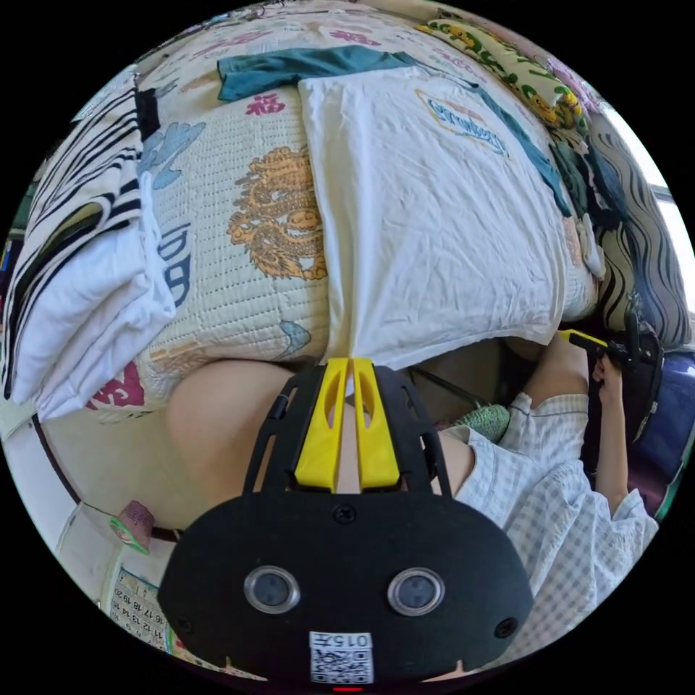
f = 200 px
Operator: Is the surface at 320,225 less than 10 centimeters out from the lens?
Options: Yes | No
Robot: No
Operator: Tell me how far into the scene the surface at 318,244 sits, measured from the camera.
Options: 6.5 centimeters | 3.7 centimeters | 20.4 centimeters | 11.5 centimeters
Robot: 20.4 centimeters
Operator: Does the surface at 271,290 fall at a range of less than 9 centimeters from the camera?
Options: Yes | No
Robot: No
